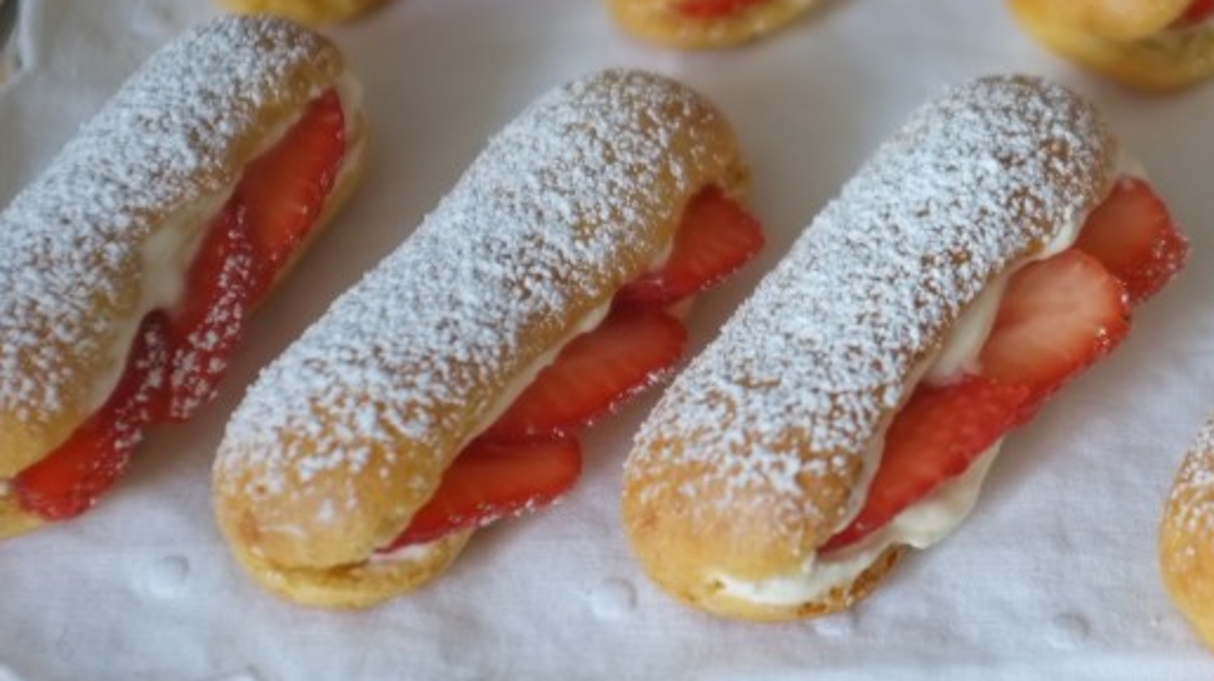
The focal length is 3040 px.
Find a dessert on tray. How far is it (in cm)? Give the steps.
Pixel: (486, 342)
Endpoints: (253, 576), (717, 111)
Size in pixels = sqrt((717 - 253)^2 + (576 - 111)^2) = 657 px
Real size ≈ 9.8 cm
Depth = focal length * real size / size in pixels = 3040 * 9.8 / 657 = 45.3 cm
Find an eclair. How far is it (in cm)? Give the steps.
Pixel: (896, 349)
Endpoints: (670, 592), (1109, 128)
Size in pixels = sqrt((1109 - 670)^2 + (592 - 128)^2) = 639 px
Real size ≈ 9.5 cm
Depth = focal length * real size / size in pixels = 3040 * 9.5 / 639 = 45.2 cm
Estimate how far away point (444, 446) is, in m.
0.44
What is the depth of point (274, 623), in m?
0.45
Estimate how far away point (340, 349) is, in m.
0.45
